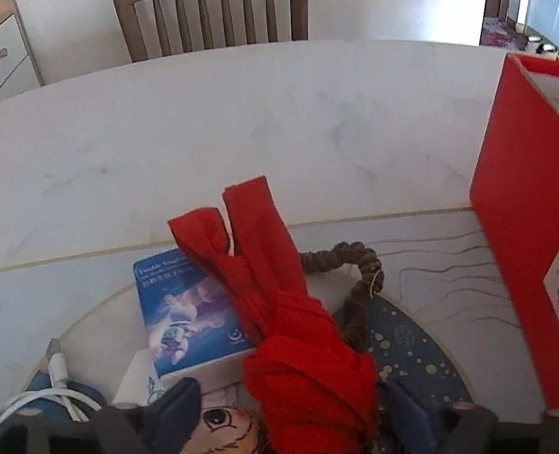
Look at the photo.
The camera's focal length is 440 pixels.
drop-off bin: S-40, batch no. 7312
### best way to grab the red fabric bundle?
Pinch the knotted part gently.

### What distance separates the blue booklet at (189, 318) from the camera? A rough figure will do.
19 centimeters

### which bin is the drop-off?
bin S-40

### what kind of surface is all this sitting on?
It's a pale, marbled-looking tabletop with thin line details and dark patterned areas.

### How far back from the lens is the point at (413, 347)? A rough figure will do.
20 centimeters

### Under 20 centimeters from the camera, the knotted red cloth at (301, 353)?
yes

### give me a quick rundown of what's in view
A knotted red cloth sits close to the gripper, with a brown coiled band and a small blue illustrated box or booklet beside it. A white cable is at the lower left and part of a red box shows on the right. The slatted back of a chair is visible behind.

